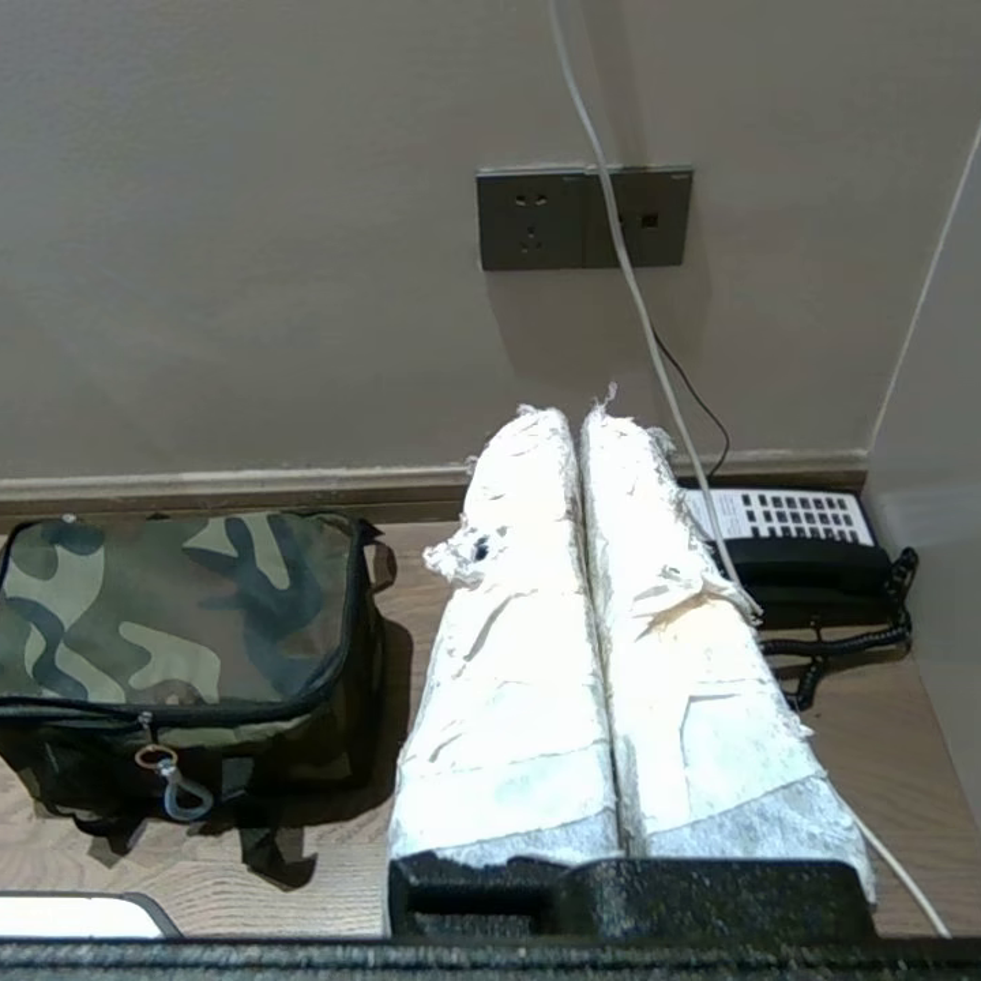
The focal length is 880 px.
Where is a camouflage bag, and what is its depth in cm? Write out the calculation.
Location: (160, 619)
Edges: (134, 824), (205, 518)
Size in the image = √((205 - 134)² + (824 - 518)²) = 314 px
Physical size ≈ 27.2 cm
Distance from the camera = focal length × physical size / size in the image = 880 × 27.2 / 314 = 76.2 cm
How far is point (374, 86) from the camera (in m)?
0.66
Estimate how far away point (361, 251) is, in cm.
76.6
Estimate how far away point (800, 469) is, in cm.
95.9
